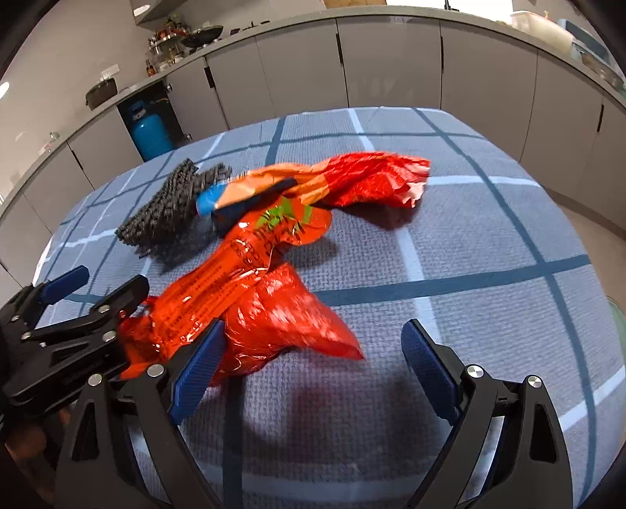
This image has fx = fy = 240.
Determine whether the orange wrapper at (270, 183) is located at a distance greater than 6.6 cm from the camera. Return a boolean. True
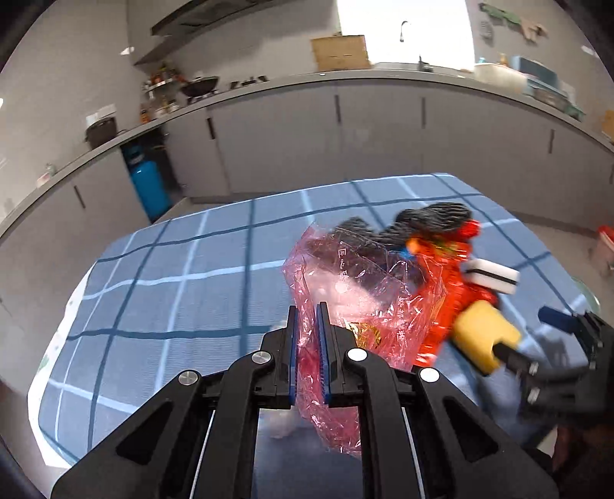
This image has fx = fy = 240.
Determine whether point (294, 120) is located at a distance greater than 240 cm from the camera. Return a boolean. False
